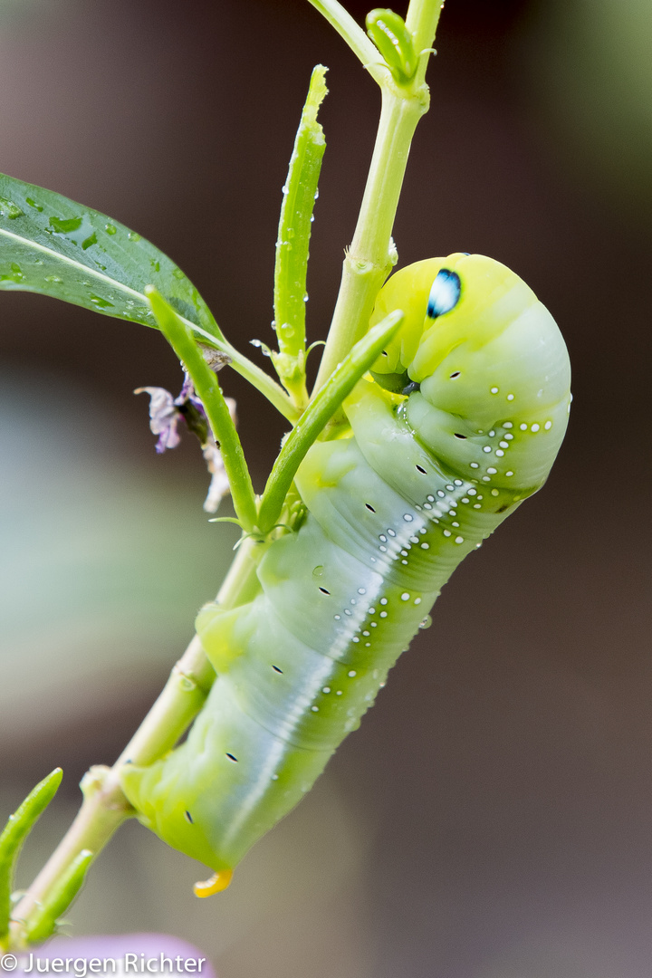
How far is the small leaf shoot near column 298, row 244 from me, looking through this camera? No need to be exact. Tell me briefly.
About 85 mm.
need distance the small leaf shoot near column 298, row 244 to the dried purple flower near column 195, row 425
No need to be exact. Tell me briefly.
It's about 26 mm.
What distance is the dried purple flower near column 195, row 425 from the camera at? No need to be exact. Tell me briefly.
105 mm, roughly.
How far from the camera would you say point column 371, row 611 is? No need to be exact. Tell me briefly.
It's about 104 mm away.
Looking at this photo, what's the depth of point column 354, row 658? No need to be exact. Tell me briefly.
About 107 mm from the camera.
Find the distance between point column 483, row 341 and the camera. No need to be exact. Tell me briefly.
Depth: 95 mm.
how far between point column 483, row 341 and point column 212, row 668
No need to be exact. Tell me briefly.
Looks like 44 mm.
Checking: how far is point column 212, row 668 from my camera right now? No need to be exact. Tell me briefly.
Close to 110 mm.
